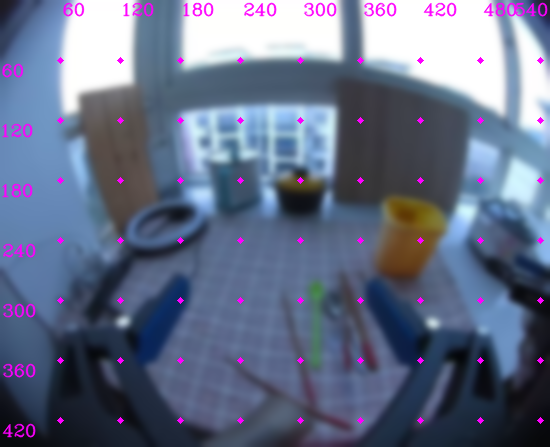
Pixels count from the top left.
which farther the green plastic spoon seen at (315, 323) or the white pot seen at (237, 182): The white pot
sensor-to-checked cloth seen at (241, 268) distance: 445 mm
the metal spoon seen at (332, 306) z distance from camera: 360 mm
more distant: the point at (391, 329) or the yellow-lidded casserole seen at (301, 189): The yellow-lidded casserole seen at (301, 189)
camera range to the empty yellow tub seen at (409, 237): 349 mm
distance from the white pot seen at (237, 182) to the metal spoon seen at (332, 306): 422 mm
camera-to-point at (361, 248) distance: 508 mm
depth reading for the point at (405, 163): 611 mm
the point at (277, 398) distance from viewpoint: 215 mm
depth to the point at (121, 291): 347 mm
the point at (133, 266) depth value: 410 mm
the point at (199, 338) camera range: 295 mm
